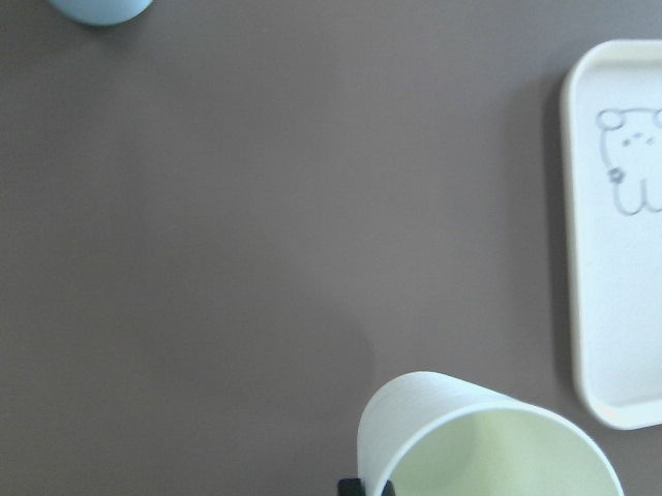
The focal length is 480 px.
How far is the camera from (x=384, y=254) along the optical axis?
26.4 cm

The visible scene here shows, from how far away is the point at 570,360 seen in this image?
28.5cm

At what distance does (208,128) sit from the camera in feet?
0.813

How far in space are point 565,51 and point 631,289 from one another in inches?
5.90

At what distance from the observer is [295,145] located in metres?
0.256

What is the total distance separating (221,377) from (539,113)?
0.234 m

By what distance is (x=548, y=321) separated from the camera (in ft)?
0.926

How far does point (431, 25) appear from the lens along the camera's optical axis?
0.272 m

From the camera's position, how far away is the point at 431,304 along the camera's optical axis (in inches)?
10.58

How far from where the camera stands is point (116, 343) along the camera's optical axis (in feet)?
0.780

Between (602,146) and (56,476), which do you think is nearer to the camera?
(56,476)

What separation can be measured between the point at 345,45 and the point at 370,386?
186 millimetres

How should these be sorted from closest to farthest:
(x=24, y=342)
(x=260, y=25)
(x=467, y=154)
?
(x=24, y=342) → (x=260, y=25) → (x=467, y=154)

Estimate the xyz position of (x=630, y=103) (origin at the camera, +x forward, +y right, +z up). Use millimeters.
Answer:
(294, 183, 90)

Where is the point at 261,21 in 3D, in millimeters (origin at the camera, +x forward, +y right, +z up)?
(253, -37, 121)

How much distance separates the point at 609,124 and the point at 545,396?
0.551 ft

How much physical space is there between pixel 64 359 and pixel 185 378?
0.058 m

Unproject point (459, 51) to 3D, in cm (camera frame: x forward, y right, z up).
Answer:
(27.5, 7.3, 11.4)

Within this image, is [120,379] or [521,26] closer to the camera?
[120,379]

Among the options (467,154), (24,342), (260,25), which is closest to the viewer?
(24,342)

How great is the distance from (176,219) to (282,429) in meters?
0.122

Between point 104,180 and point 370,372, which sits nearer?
point 104,180

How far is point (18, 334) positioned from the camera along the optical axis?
0.753ft
